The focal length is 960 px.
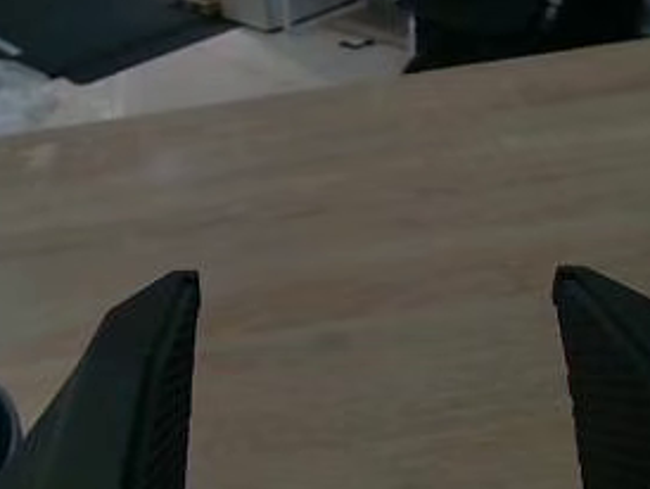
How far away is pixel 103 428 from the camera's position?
7.6 cm

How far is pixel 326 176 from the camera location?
1.640 feet

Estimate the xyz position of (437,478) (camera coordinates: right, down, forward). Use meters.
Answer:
(0.036, 0.075, 0.319)

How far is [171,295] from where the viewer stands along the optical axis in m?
0.098

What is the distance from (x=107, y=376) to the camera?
82 mm

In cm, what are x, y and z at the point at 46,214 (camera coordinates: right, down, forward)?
(-14.8, -1.6, 50.5)

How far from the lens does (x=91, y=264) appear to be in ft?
1.504

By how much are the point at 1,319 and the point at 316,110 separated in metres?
0.227

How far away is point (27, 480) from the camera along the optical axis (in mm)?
74

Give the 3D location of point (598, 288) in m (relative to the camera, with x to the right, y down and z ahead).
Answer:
(0.028, 0.004, 0.101)

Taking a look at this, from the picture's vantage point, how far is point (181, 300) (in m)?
0.099

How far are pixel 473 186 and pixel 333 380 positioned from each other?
151 mm

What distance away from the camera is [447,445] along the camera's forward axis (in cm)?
33.0

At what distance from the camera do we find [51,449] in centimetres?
7.6

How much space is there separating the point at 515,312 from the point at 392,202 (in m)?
0.105

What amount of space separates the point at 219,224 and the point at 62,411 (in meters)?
0.397

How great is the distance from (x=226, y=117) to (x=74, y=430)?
1.676 ft
